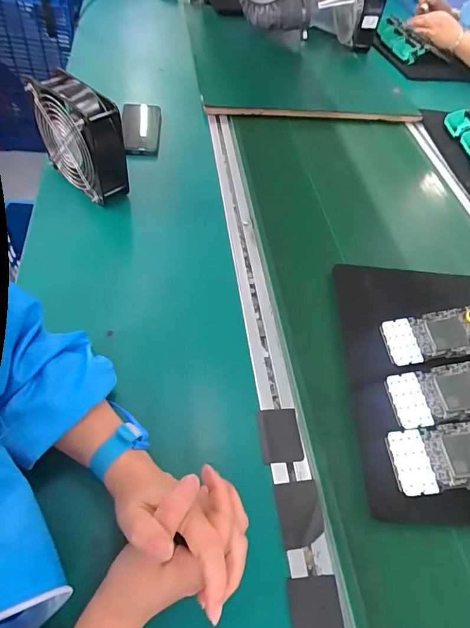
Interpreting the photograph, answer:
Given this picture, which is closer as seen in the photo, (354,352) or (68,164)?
(354,352)

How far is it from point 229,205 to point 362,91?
2.047 feet

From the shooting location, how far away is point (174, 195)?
0.73 meters

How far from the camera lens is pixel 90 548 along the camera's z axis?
373 mm

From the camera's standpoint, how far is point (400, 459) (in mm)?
435

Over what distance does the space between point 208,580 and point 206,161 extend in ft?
2.28

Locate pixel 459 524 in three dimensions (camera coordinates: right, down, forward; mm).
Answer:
(226, 211, 414)

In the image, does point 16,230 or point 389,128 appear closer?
point 389,128

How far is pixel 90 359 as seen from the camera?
0.43 metres

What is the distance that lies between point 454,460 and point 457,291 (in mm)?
242

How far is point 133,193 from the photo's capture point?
2.362 feet

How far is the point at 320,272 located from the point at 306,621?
44.4 centimetres

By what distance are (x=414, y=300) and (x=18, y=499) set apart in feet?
1.66

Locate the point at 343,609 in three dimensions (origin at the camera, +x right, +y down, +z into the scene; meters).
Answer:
(0.096, 0.261, 0.364)

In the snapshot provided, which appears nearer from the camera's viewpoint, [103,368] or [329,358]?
[103,368]

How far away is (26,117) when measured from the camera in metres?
1.80

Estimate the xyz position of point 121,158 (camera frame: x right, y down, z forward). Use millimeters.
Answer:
(-178, -244, 646)

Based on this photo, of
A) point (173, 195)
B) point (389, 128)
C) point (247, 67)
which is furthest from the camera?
point (247, 67)

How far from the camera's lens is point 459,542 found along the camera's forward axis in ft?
1.33

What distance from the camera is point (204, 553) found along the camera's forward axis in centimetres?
29.2

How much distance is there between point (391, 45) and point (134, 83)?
2.404 ft

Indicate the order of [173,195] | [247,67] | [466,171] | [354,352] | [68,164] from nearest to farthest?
[354,352]
[68,164]
[173,195]
[466,171]
[247,67]

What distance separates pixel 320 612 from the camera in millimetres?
358
